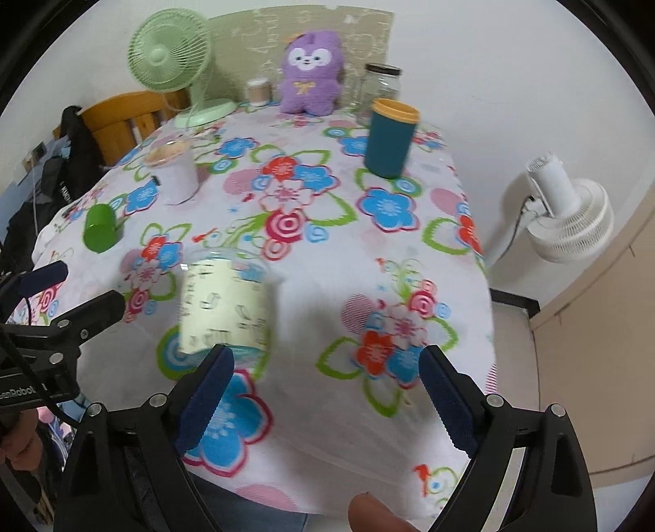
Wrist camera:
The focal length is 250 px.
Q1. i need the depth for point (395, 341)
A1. 206 millimetres.

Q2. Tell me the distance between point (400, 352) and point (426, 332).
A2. 33 millimetres.

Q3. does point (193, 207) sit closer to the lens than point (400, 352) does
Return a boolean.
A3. False

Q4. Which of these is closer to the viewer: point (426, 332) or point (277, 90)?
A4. Point (426, 332).

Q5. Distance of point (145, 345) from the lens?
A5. 186 millimetres.

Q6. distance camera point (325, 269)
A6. 243 millimetres.

